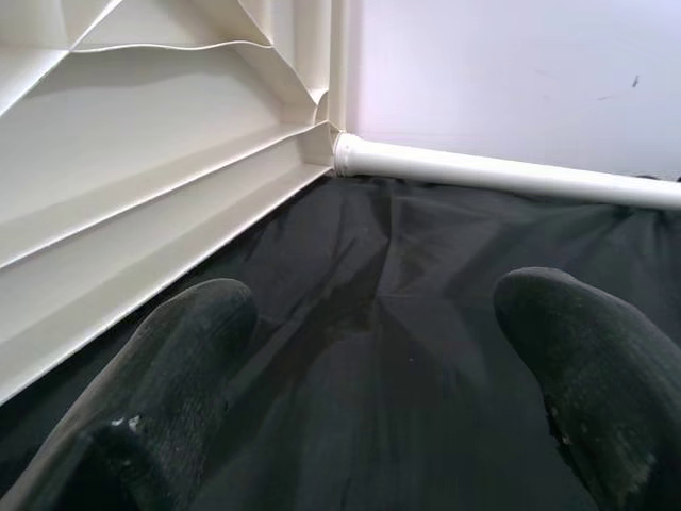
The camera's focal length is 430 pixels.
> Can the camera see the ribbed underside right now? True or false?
true
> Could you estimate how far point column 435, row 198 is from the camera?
42.0 cm
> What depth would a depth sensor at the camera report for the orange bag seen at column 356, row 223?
I can't find the orange bag in this picture.
